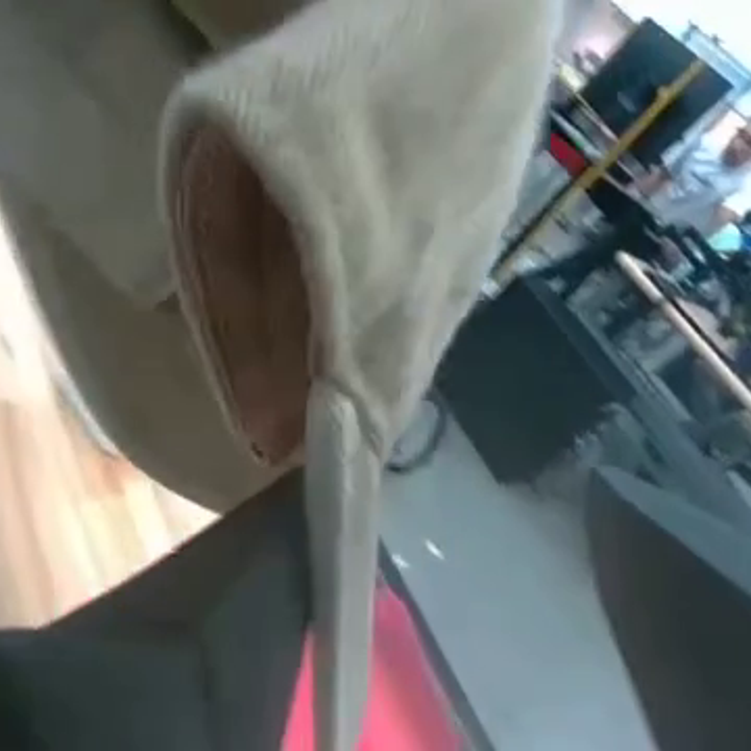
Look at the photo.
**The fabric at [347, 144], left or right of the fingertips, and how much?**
Left: 1.7 centimetres.

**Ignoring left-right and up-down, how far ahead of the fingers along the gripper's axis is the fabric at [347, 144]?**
0.5 centimetres.

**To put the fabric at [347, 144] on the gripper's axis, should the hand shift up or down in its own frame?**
Up.

